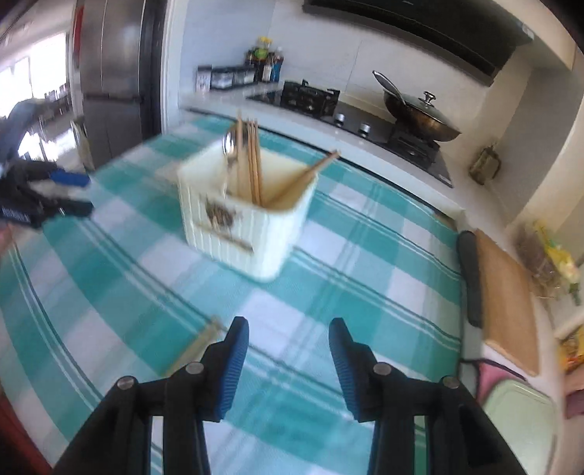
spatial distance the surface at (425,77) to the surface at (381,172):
0.68 m
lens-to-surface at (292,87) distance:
0.79 m
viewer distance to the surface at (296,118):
0.66 m
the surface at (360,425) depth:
0.21 m
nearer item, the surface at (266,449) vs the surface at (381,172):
The surface at (266,449)
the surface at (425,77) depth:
0.77 m
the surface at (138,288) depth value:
0.28 m
